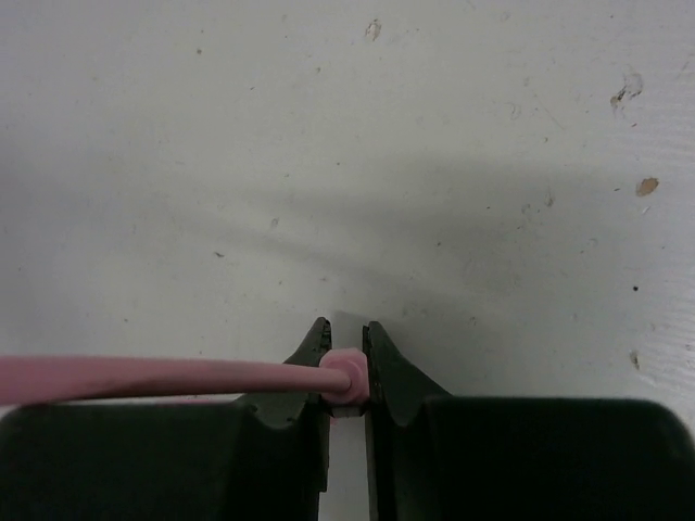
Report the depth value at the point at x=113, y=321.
228 millimeters.
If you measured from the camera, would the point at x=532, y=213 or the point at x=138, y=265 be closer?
The point at x=532, y=213.
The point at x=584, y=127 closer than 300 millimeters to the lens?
Yes.
